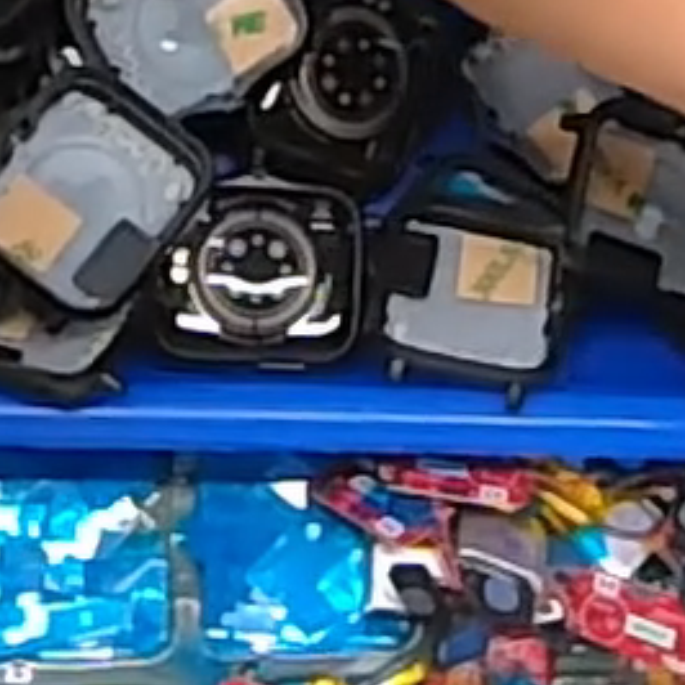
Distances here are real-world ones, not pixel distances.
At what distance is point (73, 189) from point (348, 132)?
0.056 m

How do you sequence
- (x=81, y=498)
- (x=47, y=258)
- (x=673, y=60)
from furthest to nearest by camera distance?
(x=81, y=498) > (x=47, y=258) > (x=673, y=60)

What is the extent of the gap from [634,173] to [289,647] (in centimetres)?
11.4

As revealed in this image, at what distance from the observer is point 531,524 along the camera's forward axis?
323 millimetres

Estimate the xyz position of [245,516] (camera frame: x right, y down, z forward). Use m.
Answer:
(-0.020, 0.035, 0.328)

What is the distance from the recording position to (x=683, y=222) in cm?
32.5

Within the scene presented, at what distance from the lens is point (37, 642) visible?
317mm

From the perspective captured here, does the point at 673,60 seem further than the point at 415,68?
No

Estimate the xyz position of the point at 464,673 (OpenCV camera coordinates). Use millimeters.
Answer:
(23, 63, 309)

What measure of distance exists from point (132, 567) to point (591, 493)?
93 millimetres

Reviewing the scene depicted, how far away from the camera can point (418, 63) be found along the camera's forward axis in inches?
12.97

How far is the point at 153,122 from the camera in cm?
30.6

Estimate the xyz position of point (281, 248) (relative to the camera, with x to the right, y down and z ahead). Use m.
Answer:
(-0.012, -0.018, 0.311)

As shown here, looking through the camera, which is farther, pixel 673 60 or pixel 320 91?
pixel 320 91

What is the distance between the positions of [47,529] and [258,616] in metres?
0.046

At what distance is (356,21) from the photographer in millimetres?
321

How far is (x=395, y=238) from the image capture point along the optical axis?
32.1 cm

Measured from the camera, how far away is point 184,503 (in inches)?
12.92

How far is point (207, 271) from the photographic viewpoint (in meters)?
0.309

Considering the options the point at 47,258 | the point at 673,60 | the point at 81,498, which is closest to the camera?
the point at 673,60

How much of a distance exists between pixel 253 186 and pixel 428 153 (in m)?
0.040

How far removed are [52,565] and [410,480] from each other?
0.074 meters
